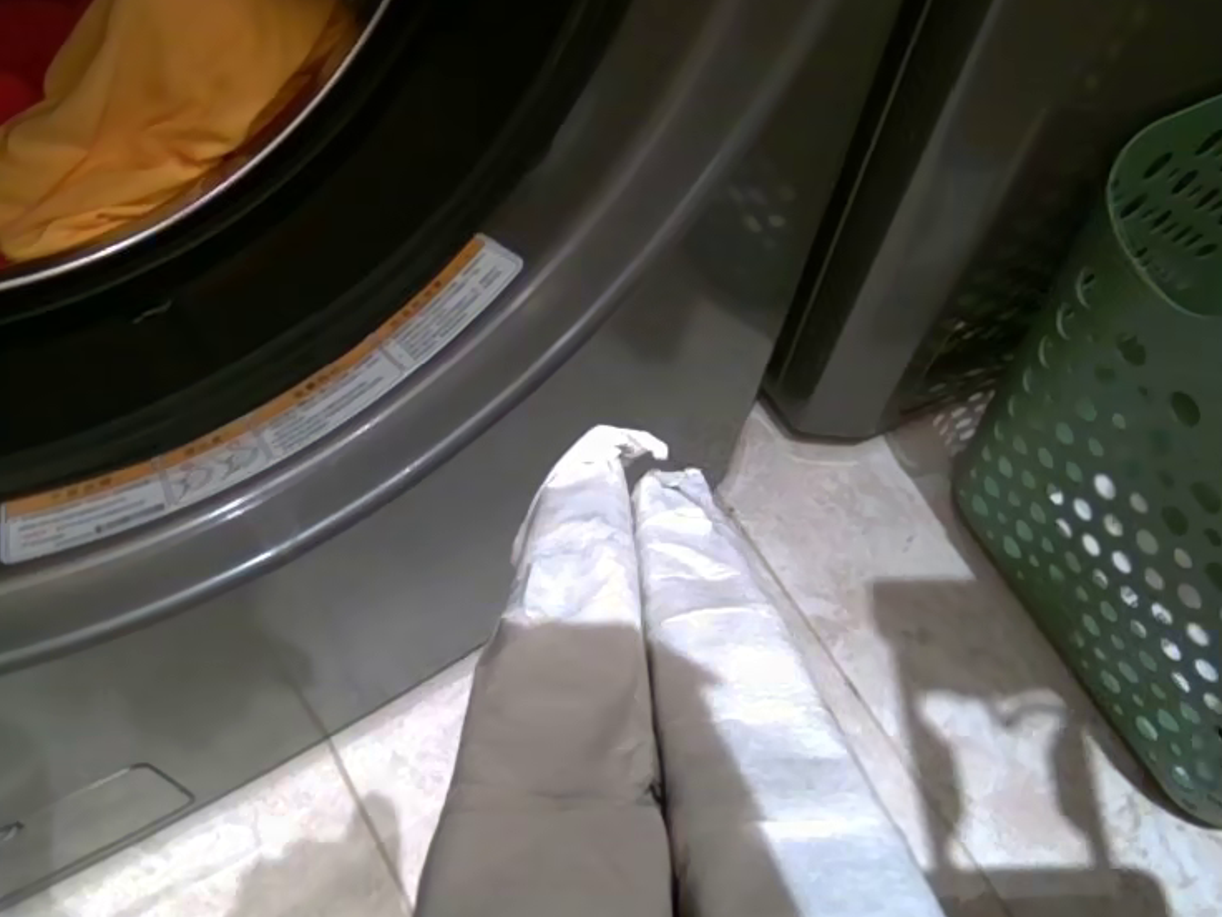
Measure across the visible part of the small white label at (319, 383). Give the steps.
Actual span ~ 23.7 cm
Edges: (5, 562), (519, 270)
Span in the image = sqrt((519 - 5)**2 + (562 - 270)**2) = 591 px
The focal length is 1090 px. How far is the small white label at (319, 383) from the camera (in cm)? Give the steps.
Distance = focal length * actual span / span in the image = 1090 * 23.7 / 591 = 43.7 cm
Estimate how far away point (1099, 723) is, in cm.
74.5
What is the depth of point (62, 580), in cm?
43.2
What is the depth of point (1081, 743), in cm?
73.7
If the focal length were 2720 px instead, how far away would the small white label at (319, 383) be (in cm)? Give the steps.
Distance = focal length * actual span / span in the image = 2720 * 23.7 / 591 = 109.1 cm
